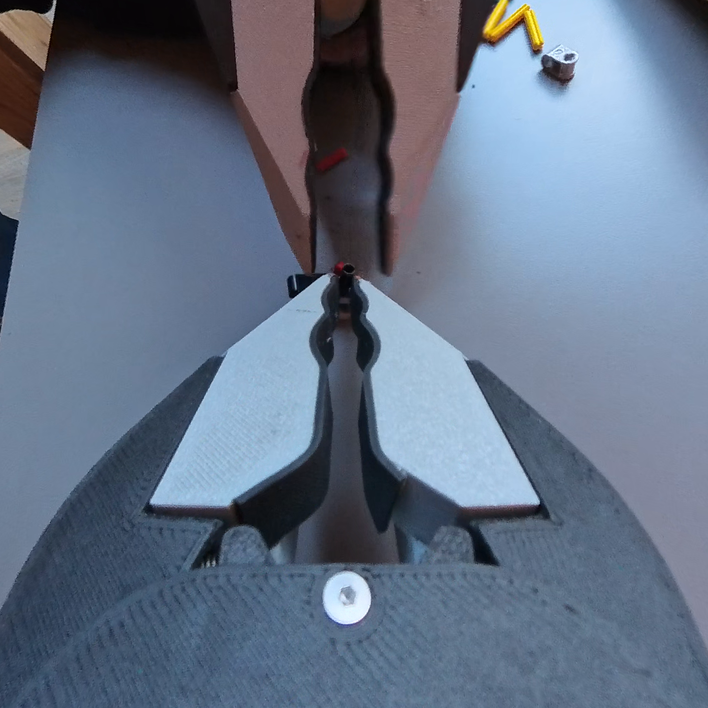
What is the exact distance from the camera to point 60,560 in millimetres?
59

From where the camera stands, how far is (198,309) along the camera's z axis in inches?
7.40

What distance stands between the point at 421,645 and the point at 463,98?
0.209 m

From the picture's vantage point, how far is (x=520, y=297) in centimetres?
15.3

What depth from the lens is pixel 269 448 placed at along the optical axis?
7.5 centimetres

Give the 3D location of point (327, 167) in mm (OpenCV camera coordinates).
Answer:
(-14, -92, 189)

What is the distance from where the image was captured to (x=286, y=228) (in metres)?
0.140

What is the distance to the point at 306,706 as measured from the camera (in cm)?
4.5

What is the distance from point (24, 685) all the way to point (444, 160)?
0.196 m

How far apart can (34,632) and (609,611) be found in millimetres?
73

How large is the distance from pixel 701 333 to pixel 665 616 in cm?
11.7

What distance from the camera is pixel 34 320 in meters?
0.212

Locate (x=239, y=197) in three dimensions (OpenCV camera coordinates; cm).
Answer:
(-6.0, -8.2, 20.0)

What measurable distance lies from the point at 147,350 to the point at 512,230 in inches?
6.75

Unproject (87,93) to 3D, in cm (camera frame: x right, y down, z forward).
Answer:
(-18.3, -17.9, 25.6)

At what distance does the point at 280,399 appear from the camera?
8.5 centimetres

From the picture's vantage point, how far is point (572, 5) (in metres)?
0.181

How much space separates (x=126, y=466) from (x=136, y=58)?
0.305m
